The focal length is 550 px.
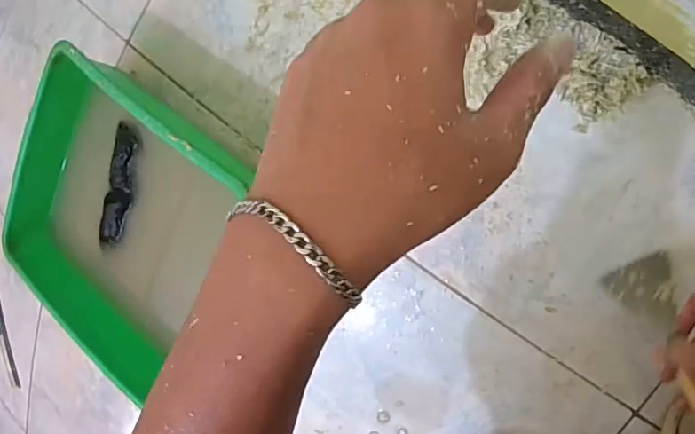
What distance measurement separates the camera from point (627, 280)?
0.460m

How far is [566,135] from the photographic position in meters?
0.494

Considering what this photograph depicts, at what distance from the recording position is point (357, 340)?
0.605 meters

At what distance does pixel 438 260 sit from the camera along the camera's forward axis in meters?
0.557

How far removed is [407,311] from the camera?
22.64 inches

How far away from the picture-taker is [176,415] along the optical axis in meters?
0.171

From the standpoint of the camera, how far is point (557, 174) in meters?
0.500
